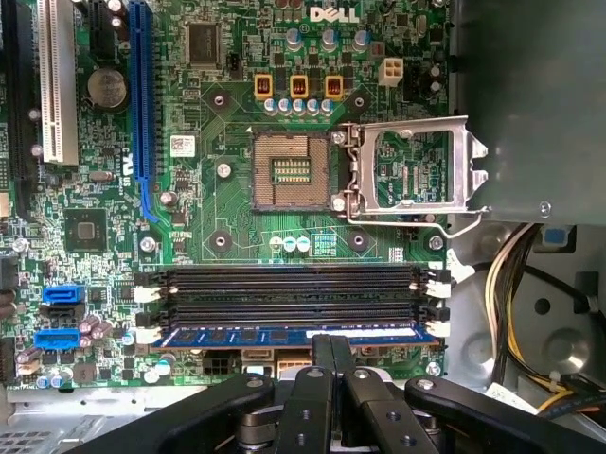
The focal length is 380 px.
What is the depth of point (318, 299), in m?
0.203
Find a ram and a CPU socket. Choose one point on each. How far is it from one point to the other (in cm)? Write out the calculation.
Ram: at (284, 335), depth ≈ 18.5 cm
CPU socket: at (288, 170), depth ≈ 20.2 cm
Gap across the image ≈ 8.4 cm
Depth gap = 20.2 - 18.5 = 1.7 cm
Total distance = sqrt(gap across the image^2 + depth gap^2) = sqrt(8.4^2 + 1.7^2) = 8.6 cm
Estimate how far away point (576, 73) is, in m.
0.126
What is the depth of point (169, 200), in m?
0.190
